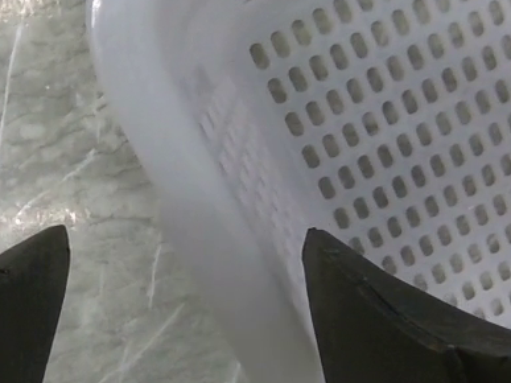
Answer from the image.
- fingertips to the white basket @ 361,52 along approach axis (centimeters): 9
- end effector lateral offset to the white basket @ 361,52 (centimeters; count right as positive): 7
